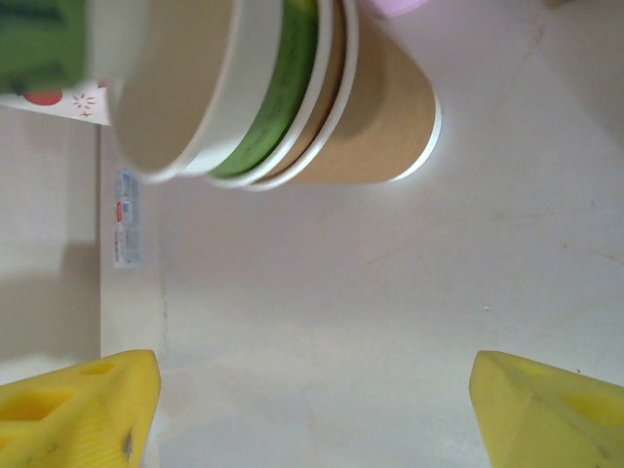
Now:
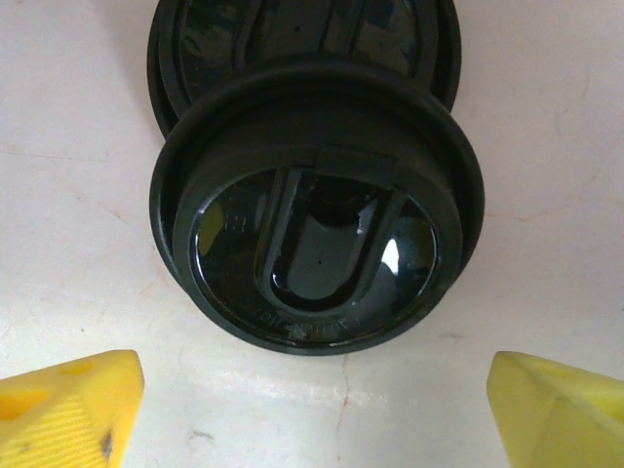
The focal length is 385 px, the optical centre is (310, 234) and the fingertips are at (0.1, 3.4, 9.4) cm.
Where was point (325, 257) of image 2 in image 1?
out of view
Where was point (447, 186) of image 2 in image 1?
out of view
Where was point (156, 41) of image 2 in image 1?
out of view
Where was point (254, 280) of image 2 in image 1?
out of view
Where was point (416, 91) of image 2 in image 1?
out of view
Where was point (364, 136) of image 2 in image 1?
out of view
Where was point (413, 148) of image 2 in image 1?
out of view
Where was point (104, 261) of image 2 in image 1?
[598, 304]
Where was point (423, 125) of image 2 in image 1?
out of view
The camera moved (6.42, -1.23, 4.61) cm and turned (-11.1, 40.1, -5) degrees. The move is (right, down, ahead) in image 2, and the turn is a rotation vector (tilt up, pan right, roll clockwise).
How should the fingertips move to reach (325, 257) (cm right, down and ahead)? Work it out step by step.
Match in image 1: out of view, so can't triangulate
Depth by eye ≈ 9.3 cm
Right of the camera = (x − centre x) × depth / focal length = (325 − 310) × 9.3 / 385 = 0.4 cm
Down from the camera = (y − centre y) × depth / focal length = (257 − 234) × 9.3 / 385 = 0.6 cm
Offset = (right, down, depth) − fingertips = (0.4, 0.6, 9.3) − (0.1, 3.4, 9.4) = (0.3, -2.8, -0.1) cm
Between the fingers? no
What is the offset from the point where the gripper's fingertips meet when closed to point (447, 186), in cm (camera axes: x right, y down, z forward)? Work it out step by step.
Match in image 1: out of view, so can't triangulate
Depth by eye ≈ 8.6 cm
Right of the camera = (x − centre x) × depth / focal length = (447 − 310) × 8.6 / 385 = 3.1 cm
Down from the camera = (y − centre y) × depth / focal length = (186 − 234) × 8.6 / 385 = -1.1 cm
Offset = (right, down, depth) − fingertips = (3.1, -1.1, 8.6) − (0.1, 3.4, 9.4) = (3.0, -4.5, -0.8) cm
Between the fingers? no
